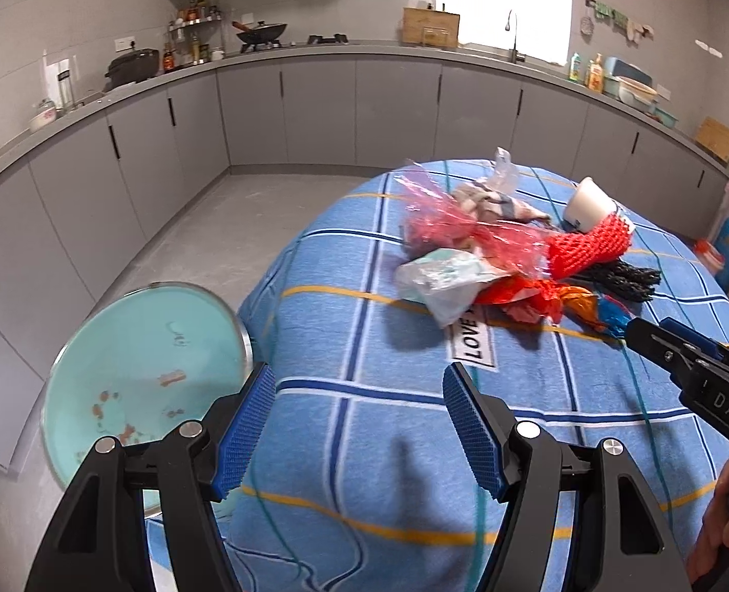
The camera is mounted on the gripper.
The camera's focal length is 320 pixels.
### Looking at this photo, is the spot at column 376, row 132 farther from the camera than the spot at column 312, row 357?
Yes.

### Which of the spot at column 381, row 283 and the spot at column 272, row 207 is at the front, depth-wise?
Weighing the spot at column 381, row 283 against the spot at column 272, row 207 for camera distance, the nearer is the spot at column 381, row 283.

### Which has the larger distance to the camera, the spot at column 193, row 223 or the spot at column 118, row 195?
Ranking the spot at column 193, row 223 and the spot at column 118, row 195 by depth, the farther comes out as the spot at column 193, row 223.

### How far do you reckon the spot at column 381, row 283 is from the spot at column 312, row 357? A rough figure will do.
Taking depth into account, the spot at column 381, row 283 and the spot at column 312, row 357 are 0.08 m apart.

